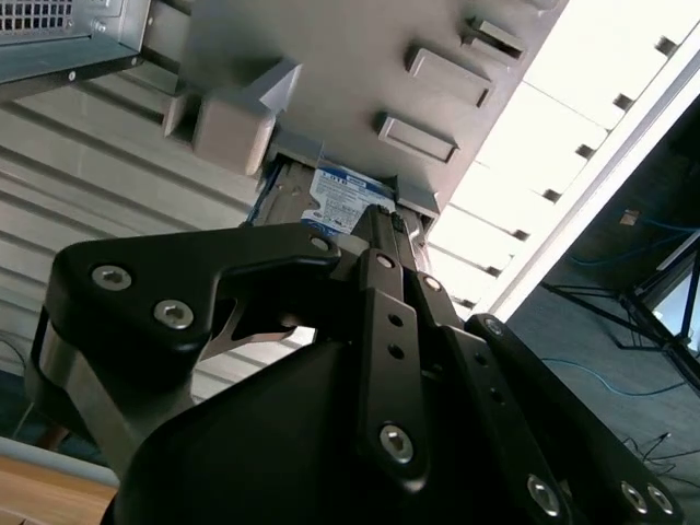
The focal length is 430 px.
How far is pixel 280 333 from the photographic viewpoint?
0.110 m

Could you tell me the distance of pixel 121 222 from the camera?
1.196 ft

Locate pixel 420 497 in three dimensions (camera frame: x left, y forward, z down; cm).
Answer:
(-1.1, 6.5, 3.6)

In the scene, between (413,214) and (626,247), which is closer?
(413,214)

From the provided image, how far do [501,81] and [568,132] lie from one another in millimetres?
69

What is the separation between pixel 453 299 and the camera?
0.398 meters

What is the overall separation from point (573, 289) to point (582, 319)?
13.6 centimetres

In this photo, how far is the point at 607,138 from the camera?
1.049ft

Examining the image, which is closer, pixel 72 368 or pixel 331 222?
pixel 72 368

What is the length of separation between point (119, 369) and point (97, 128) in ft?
1.040

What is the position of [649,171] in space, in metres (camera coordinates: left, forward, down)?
(-0.826, 1.179, -0.245)

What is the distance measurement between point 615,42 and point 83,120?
381 millimetres

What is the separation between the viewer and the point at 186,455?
0.185ft

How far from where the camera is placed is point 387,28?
0.280 metres

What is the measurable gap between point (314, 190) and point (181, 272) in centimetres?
18.8

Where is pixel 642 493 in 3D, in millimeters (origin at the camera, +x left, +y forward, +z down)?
(-54, 79, 43)

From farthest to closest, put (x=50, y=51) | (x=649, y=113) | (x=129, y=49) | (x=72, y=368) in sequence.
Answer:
(x=649, y=113)
(x=129, y=49)
(x=50, y=51)
(x=72, y=368)

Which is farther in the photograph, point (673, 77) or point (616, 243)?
point (616, 243)

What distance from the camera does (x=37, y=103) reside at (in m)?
0.315

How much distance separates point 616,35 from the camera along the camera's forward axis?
28.4 centimetres

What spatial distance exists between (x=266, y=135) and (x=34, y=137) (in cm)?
25.6

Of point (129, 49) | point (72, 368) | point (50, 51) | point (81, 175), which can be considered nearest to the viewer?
point (72, 368)

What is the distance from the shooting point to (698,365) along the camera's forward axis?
1.000 meters
